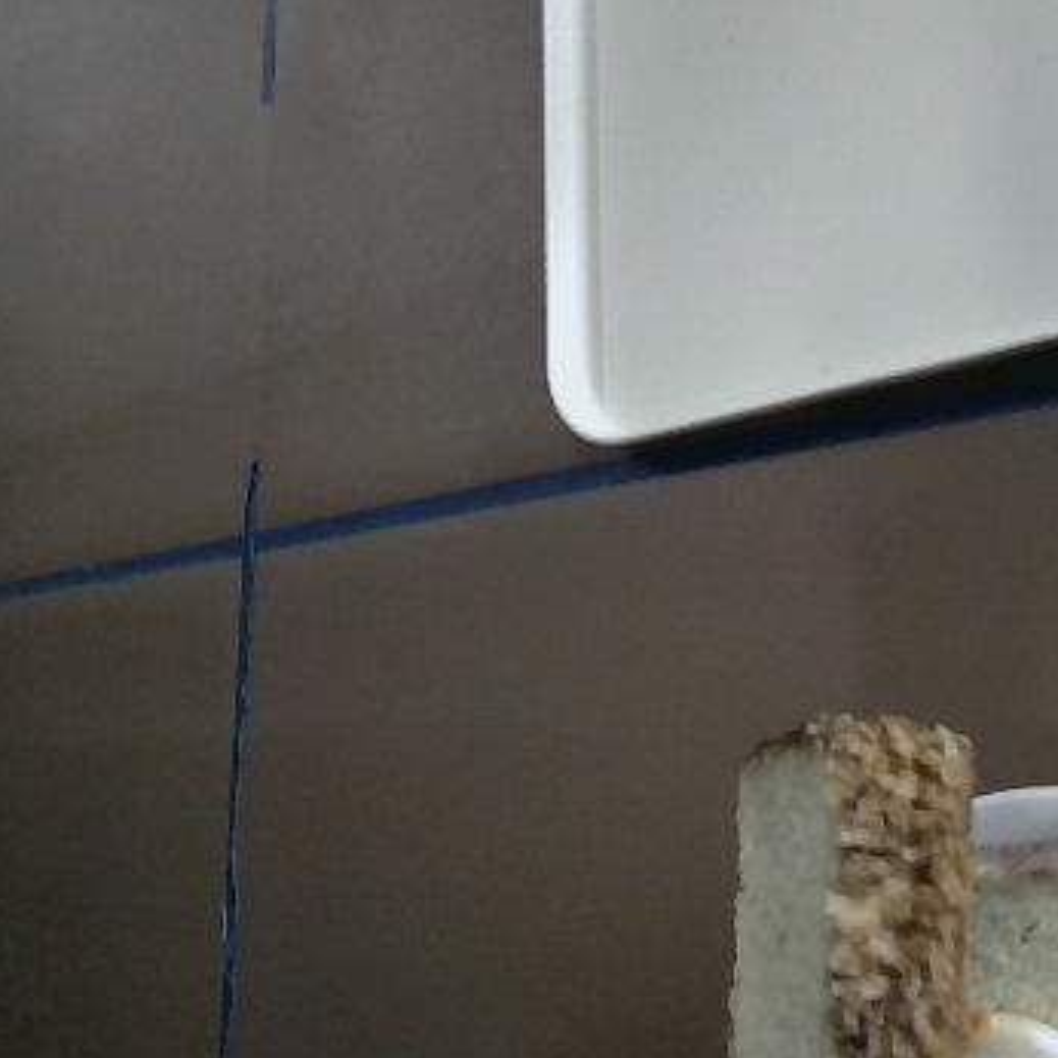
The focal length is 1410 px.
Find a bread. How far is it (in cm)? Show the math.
Position in the image: (851, 921)
Edge pixels: (734, 988), (967, 997)
Size in the image = √((967 − 734)² + (997 − 988)²) = 233 px
Actual size ≈ 2.6 cm
Depth = focal length × actual size / size in the image = 1410 × 2.6 / 233 = 15.7 cm
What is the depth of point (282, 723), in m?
0.583
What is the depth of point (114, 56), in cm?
75.8
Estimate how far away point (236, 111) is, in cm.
67.2
